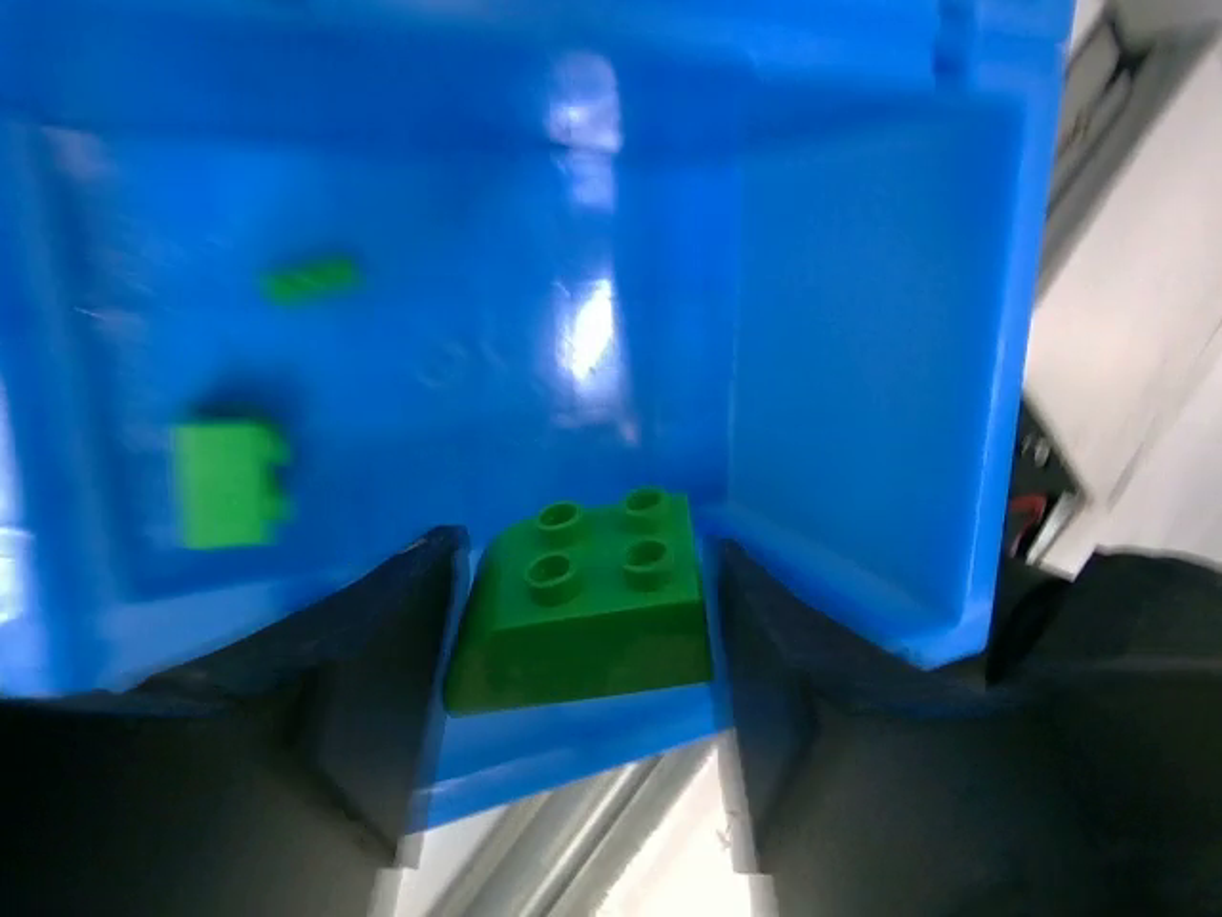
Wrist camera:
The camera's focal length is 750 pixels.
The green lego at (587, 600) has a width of 4 centimetres.
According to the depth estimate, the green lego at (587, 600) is 12 centimetres from the camera.
